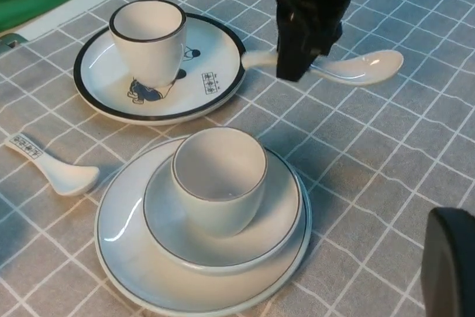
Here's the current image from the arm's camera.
The cup at (218, 165) width (cm)? Tell me briefly.
About 6.6 cm across.
What depth would a depth sensor at the camera report for the cup at (218, 165) (cm)? Answer in a sentence.
That's 42.4 cm.
